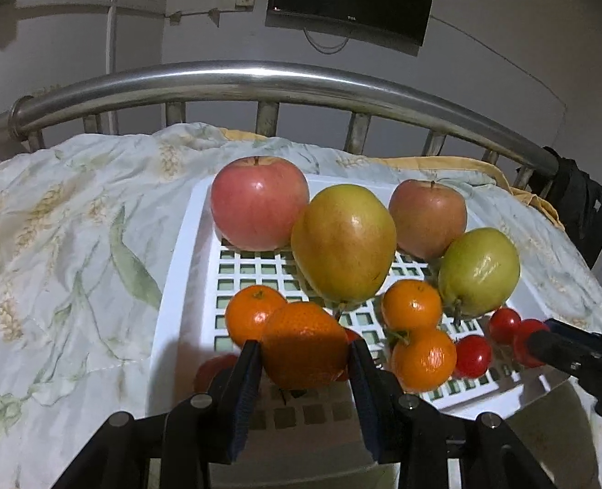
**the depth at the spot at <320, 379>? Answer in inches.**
Somewhere near 4.2 inches.

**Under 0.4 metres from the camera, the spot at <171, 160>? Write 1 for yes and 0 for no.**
1

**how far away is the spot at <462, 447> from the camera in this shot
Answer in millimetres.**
Its depth is about 54 millimetres.

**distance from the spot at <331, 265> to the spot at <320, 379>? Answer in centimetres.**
roughly 7.1 centimetres

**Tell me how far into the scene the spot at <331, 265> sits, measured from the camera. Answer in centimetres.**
Maybe 16.2 centimetres.

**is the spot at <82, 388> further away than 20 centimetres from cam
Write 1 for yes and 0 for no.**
0

